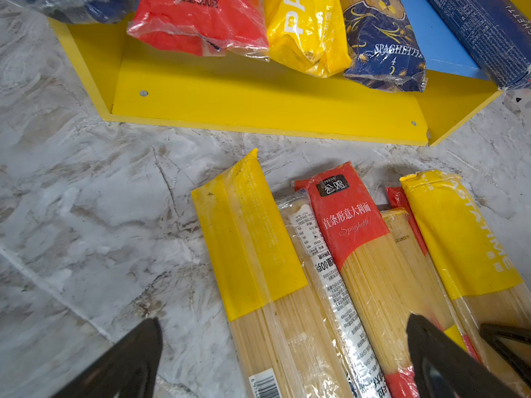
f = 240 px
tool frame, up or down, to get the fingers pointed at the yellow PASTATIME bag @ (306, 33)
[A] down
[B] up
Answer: [B]
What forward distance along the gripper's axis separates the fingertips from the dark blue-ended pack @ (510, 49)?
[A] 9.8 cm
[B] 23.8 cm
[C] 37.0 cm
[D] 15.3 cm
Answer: [B]
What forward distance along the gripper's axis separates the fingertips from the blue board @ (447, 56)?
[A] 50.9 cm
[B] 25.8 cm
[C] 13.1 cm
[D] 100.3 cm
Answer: [B]
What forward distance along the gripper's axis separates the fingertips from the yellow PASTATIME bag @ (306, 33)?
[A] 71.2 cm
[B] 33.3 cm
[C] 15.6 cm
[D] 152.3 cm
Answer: [C]
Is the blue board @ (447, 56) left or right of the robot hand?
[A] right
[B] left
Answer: [A]
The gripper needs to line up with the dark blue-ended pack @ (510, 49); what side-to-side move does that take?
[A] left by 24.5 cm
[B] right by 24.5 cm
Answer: [B]
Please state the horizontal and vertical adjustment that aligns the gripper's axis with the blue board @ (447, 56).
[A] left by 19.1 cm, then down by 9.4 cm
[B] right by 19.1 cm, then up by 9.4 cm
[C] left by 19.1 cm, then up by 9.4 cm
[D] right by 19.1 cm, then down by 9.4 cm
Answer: [B]
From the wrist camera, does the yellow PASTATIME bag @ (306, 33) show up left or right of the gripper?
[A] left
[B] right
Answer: [B]
